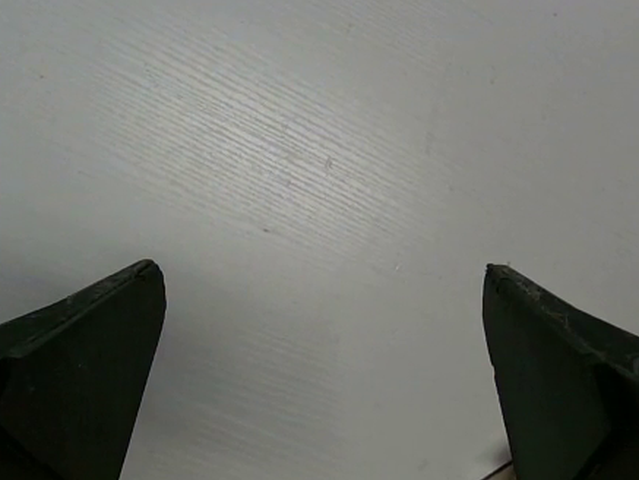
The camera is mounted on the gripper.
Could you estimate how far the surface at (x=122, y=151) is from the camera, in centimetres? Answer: 29.7 centimeters.
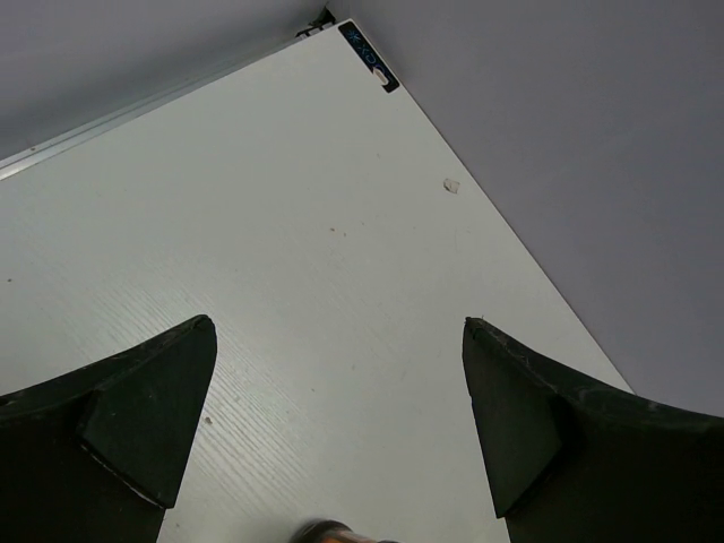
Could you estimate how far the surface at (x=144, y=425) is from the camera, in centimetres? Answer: 10.0 centimeters.
